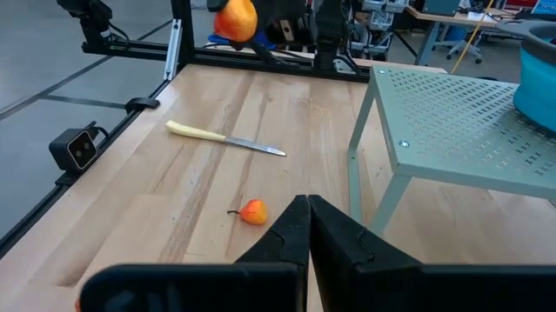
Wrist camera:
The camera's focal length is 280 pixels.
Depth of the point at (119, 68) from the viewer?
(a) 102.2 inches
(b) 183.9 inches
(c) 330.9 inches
a

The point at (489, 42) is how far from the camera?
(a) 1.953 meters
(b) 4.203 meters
b

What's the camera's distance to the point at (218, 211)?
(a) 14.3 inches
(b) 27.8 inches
a

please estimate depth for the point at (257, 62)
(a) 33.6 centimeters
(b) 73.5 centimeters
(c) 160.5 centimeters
b

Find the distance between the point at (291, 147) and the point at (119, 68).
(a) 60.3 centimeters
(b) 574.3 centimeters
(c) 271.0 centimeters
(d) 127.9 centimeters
c

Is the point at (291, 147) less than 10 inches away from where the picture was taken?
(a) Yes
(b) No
b

